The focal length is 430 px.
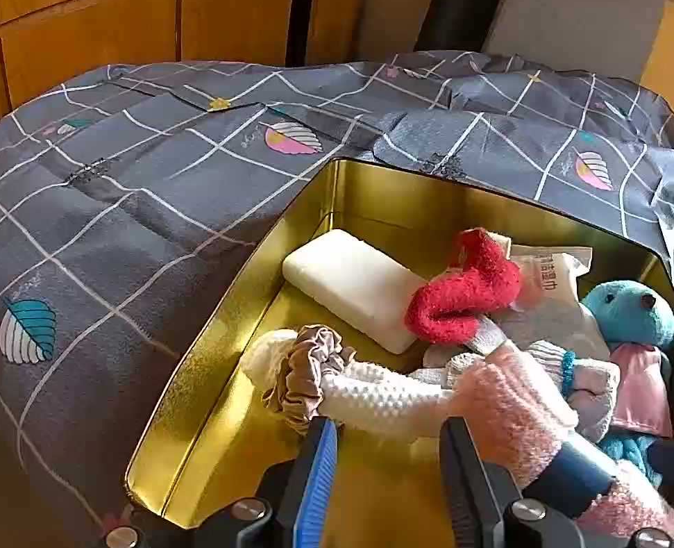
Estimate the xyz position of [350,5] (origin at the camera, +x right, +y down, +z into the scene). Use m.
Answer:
(0.018, -0.858, 1.167)

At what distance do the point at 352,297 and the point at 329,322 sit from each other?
0.023 meters

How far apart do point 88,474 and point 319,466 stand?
0.171 m

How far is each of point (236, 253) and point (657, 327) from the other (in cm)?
29.2

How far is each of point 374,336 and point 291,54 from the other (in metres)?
1.104

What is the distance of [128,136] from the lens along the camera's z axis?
446mm

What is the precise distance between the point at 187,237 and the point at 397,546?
10.32 inches

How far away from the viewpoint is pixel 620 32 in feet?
2.319

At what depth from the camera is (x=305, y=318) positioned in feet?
0.873

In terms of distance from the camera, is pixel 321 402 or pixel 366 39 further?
pixel 366 39

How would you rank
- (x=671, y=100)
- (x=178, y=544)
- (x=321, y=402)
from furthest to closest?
(x=671, y=100) > (x=321, y=402) > (x=178, y=544)

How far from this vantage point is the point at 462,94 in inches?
22.00

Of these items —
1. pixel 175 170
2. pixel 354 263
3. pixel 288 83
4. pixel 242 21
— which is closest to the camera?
pixel 354 263

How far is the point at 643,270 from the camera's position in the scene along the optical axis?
0.916 ft

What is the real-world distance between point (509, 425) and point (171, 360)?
18.7 cm

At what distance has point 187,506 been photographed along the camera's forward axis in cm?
17.3

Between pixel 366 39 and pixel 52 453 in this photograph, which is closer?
pixel 52 453

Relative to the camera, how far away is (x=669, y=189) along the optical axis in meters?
0.470

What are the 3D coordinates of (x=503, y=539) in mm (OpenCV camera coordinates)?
(30, 49, 63)

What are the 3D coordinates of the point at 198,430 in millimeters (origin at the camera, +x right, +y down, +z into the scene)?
(-72, 77, 199)

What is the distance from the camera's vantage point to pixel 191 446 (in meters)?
0.194

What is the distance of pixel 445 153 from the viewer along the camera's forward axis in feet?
1.449

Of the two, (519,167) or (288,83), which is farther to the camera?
(288,83)
